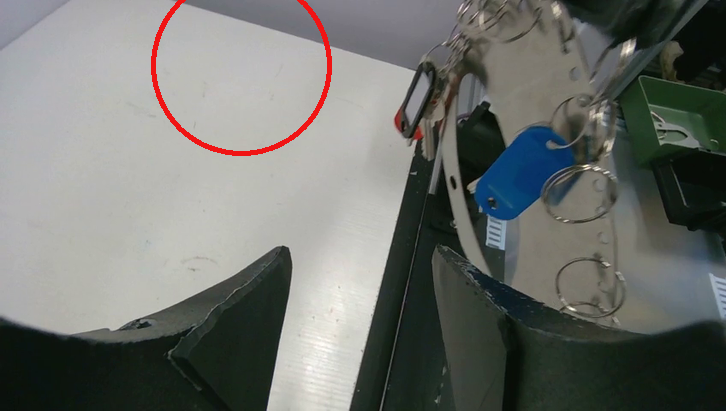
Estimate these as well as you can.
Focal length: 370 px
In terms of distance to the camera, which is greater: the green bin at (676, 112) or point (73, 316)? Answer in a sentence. Between the green bin at (676, 112) and point (73, 316), the one lying at greater depth is the green bin at (676, 112).
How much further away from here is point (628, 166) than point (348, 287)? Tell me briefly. Relative to point (348, 287), point (628, 166) is further back by 19.7 cm.
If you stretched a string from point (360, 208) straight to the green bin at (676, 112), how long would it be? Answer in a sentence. The 3D distance between point (360, 208) and the green bin at (676, 112) comes to 71.9 cm.
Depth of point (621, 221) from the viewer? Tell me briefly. The camera is separated from point (621, 221) by 61.1 cm.
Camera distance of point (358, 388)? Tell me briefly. The distance between the lens and point (358, 388) is 42.3 cm.
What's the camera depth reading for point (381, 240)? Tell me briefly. The camera is separated from point (381, 240) by 52.5 cm.
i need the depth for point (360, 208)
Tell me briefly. The camera depth at point (360, 208) is 54.6 cm.
